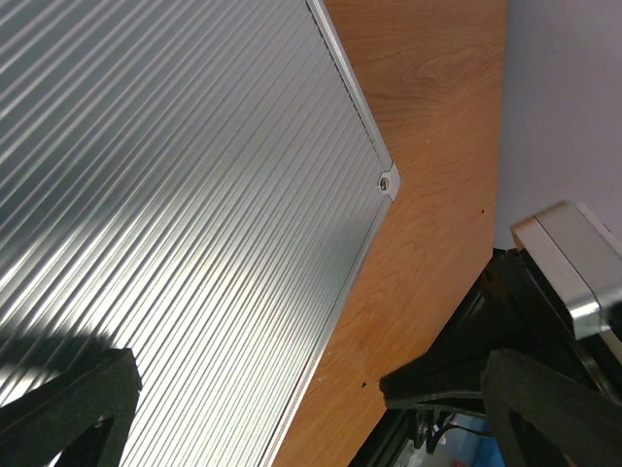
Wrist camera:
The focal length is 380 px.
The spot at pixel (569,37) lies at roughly 21.3 inches from the camera.
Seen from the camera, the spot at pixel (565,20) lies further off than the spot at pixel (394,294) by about 7.2 inches.
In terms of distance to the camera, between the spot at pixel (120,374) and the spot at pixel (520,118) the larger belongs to the spot at pixel (520,118).
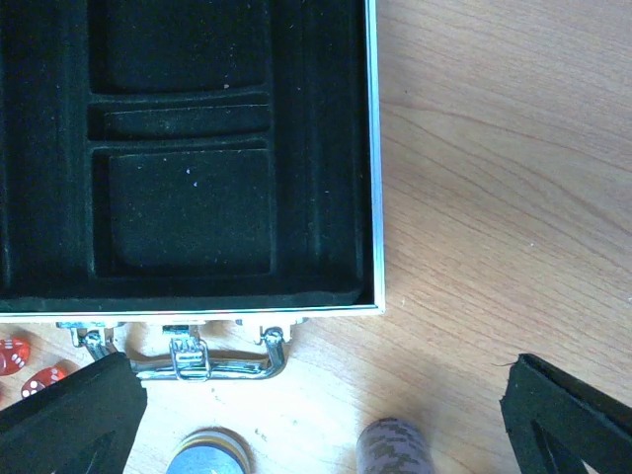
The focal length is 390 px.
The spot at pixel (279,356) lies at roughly 7.8 inches from the camera.
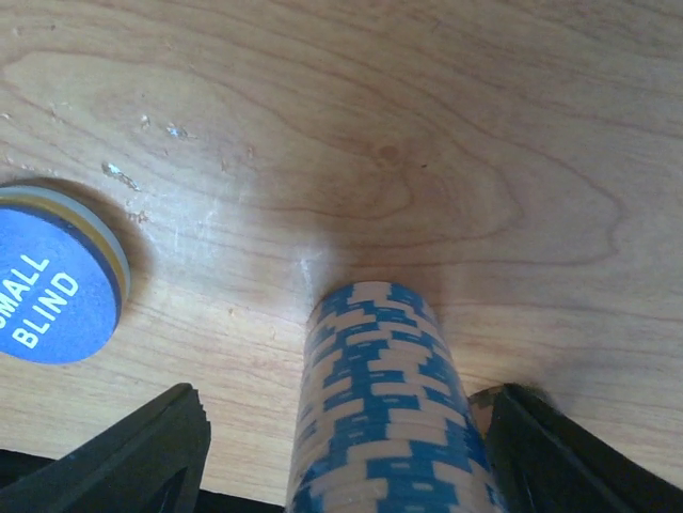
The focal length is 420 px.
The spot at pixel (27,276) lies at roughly 4.2 inches from the camera.
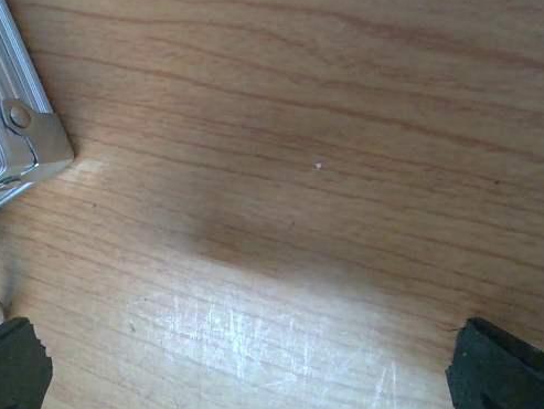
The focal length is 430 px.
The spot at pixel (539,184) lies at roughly 3.6 inches from the camera.
